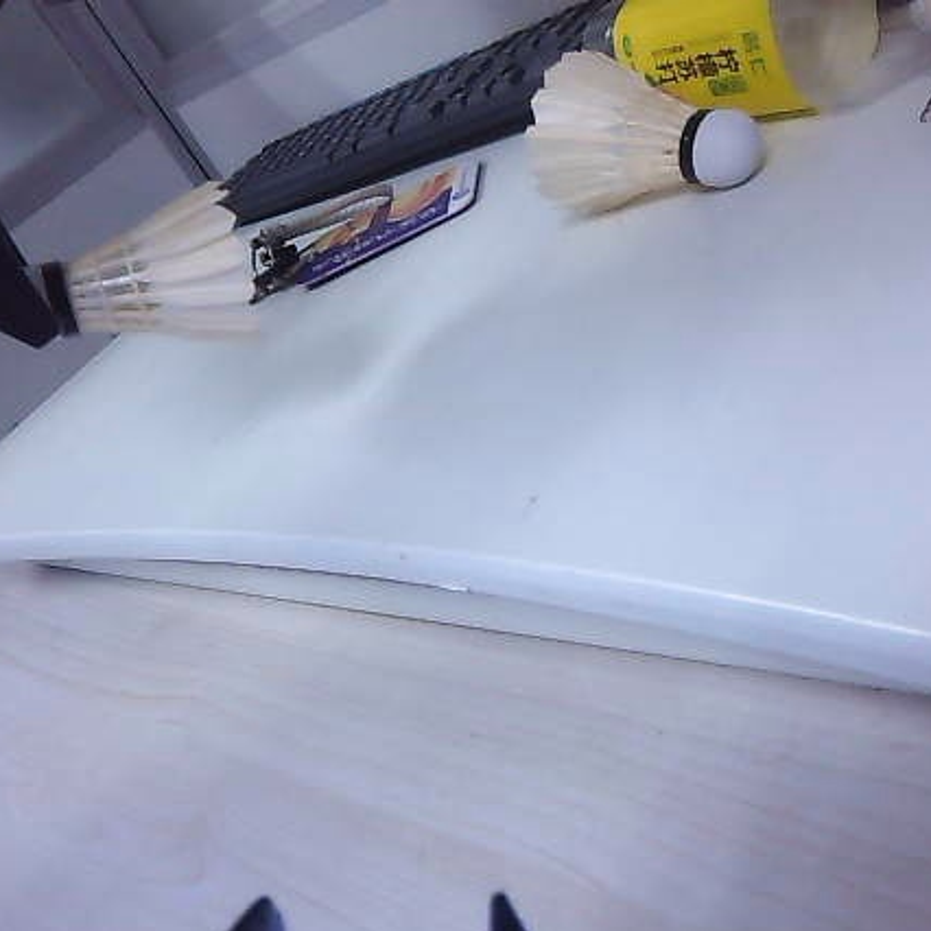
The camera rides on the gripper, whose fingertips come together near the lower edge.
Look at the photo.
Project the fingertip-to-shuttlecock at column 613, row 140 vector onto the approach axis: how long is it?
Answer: 34.0 cm
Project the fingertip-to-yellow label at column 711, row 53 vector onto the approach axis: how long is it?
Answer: 36.2 cm
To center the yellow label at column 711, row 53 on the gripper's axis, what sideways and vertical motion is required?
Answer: right 8.9 cm / up 3.4 cm
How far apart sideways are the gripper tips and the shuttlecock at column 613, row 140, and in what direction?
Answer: right 5.2 cm
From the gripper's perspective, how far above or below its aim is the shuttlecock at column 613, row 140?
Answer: up 0.7 cm
